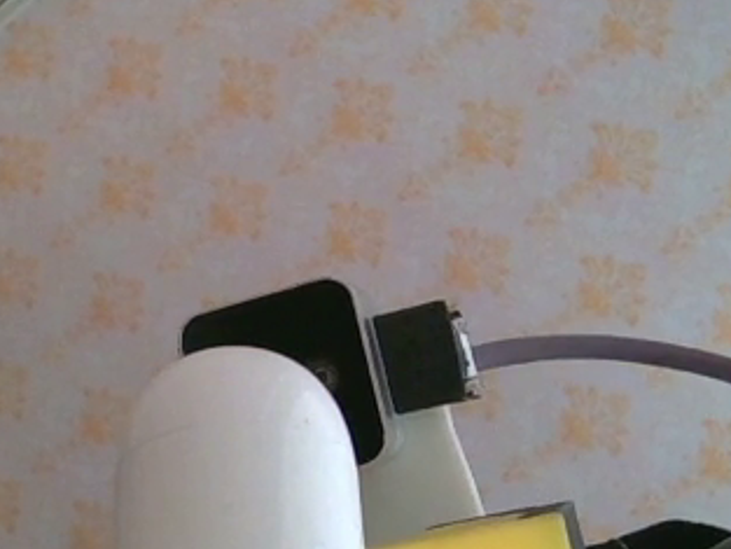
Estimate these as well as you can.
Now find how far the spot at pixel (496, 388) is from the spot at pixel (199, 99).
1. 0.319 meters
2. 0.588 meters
1. 0.319 meters
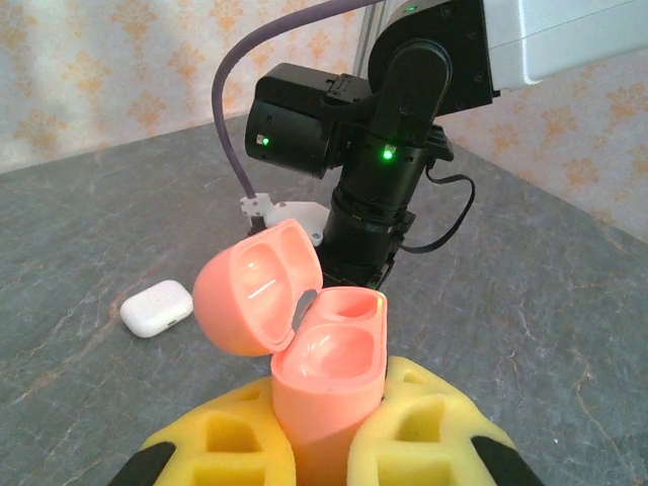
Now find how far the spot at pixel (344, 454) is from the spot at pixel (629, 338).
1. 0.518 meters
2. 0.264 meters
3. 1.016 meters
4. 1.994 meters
1. 0.518 meters
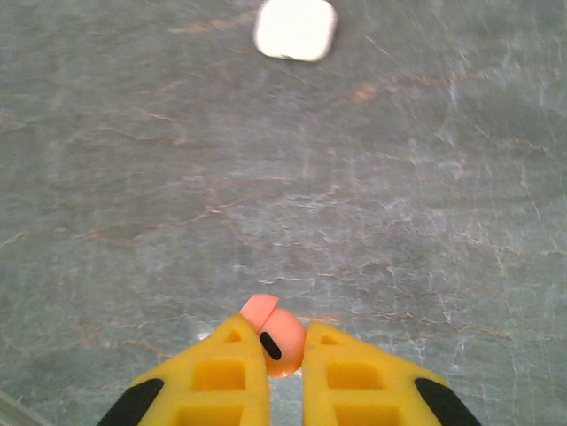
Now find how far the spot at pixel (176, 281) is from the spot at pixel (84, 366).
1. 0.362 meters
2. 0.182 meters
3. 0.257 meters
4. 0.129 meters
4. 0.129 meters
